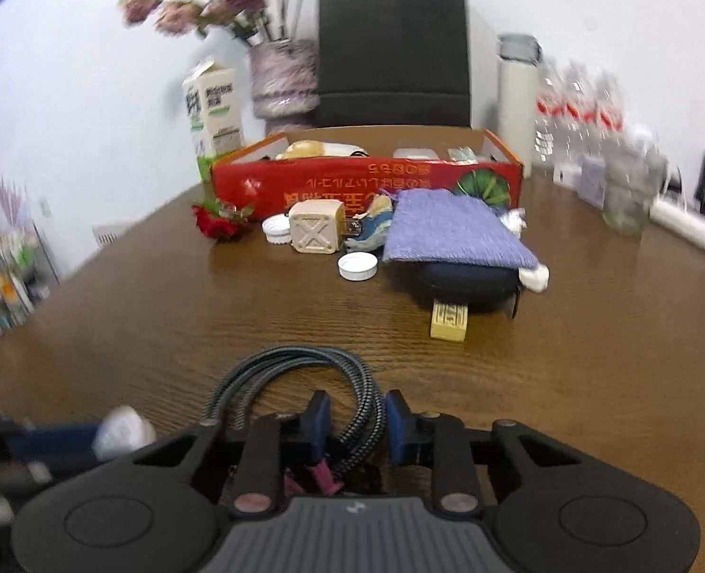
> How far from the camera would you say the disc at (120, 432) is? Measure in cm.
Approximately 10.9cm.
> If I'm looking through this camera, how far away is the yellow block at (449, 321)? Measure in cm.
The yellow block at (449, 321) sits about 20.4cm away.
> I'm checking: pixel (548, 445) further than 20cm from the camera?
Nope.
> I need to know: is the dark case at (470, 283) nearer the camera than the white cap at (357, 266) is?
Yep.
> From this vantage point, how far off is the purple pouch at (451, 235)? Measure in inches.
Approximately 8.9in.
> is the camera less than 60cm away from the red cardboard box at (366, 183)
Yep.
